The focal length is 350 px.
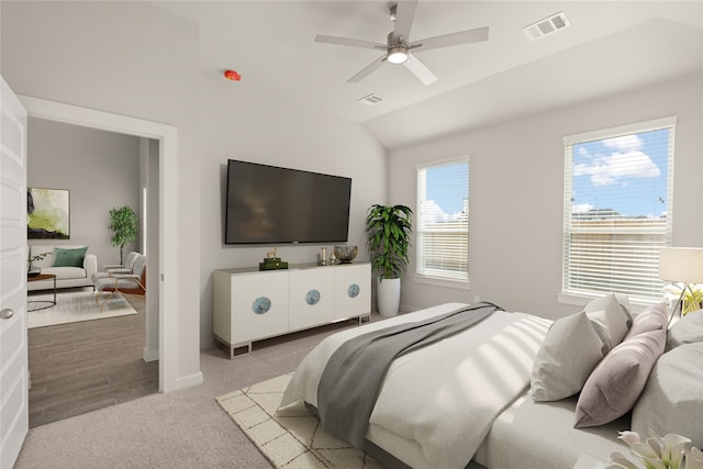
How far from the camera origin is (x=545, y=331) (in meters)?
2.39

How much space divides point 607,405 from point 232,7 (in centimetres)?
322

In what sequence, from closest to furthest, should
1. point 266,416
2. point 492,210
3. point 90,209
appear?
point 266,416, point 492,210, point 90,209

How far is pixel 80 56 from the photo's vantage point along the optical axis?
2.29 m

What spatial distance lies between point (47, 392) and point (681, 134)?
18.3 ft

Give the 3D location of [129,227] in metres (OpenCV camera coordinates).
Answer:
(-4.98, -0.15, 7.77)

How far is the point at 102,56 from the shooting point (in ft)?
7.76

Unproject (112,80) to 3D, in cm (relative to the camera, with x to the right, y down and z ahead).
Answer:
(-165, -107, 240)

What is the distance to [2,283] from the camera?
1.64 metres

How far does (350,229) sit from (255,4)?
10.2 ft

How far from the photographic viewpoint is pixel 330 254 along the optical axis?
4828 millimetres

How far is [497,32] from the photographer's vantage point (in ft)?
9.21

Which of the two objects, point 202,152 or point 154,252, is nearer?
point 154,252

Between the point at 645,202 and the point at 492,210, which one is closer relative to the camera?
the point at 645,202

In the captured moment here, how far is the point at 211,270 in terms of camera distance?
3732mm

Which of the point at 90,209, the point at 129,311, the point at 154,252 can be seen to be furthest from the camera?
the point at 90,209

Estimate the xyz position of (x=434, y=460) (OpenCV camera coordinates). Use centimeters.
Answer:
(33, 90, 138)

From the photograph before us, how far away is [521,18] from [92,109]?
3.13 m

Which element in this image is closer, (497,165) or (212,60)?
(212,60)

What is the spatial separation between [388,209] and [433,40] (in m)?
2.77

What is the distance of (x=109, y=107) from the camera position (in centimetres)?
239

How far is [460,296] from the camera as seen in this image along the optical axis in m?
4.65

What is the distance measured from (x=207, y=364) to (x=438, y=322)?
2.17 m
